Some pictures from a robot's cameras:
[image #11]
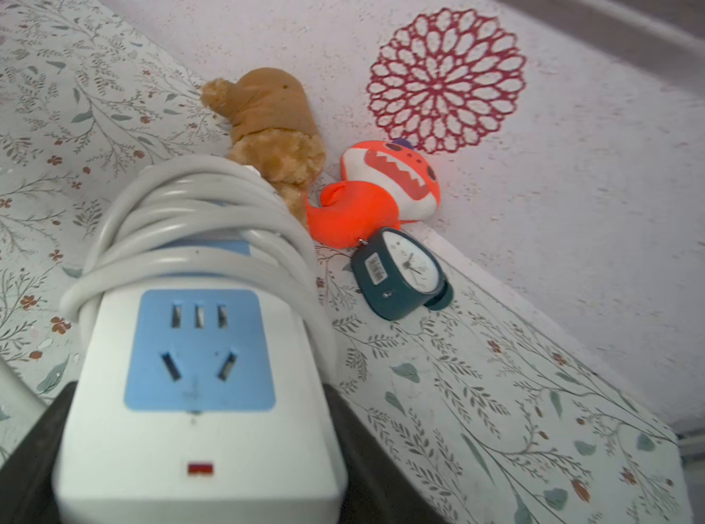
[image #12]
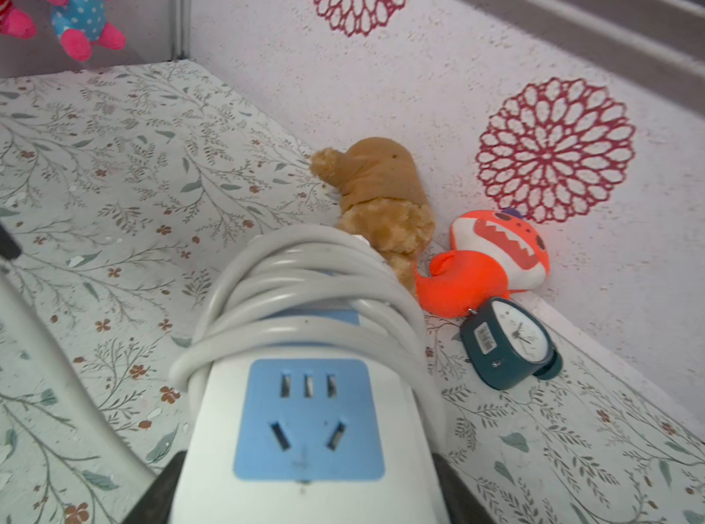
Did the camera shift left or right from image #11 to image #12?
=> Left.
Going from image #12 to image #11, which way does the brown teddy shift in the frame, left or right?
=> Left.
